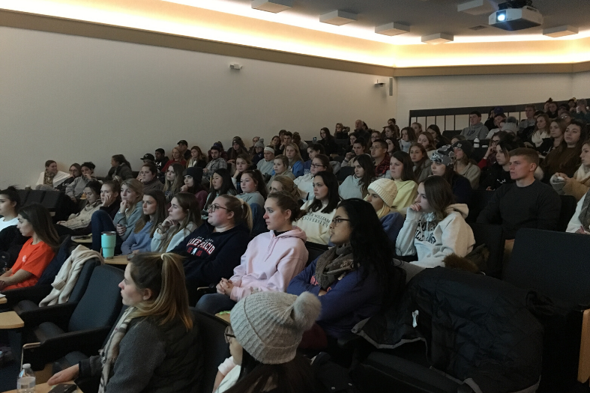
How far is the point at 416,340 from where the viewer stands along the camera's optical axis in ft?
7.62

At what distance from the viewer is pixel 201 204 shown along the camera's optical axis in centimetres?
596

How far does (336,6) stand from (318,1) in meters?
0.56

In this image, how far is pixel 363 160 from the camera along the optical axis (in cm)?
500

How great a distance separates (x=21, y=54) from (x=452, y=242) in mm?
8192

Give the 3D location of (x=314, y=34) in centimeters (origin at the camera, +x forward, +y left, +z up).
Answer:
(1177, -46, 380)

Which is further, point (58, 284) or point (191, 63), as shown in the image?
point (191, 63)

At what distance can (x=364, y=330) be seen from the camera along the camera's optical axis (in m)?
2.41

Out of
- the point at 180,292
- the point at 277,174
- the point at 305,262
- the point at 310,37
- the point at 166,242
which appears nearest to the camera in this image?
the point at 180,292

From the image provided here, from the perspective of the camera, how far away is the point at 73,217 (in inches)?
265

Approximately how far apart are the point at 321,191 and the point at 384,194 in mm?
505

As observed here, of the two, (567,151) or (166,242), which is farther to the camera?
(567,151)

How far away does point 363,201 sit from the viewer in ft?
8.49

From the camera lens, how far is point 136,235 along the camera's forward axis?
4.52 meters

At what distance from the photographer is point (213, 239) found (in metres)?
3.60

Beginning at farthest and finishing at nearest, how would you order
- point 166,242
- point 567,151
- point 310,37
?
point 310,37 > point 567,151 > point 166,242

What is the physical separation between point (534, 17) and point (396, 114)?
6.34 m

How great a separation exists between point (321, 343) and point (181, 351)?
702 mm

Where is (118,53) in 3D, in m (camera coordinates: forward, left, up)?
(9.39, 3.30, 2.67)

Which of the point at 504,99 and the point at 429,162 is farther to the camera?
the point at 504,99

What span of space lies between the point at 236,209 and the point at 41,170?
6535mm

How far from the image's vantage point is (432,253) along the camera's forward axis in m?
3.31

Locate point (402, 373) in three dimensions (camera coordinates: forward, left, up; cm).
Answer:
(213, -46, -75)
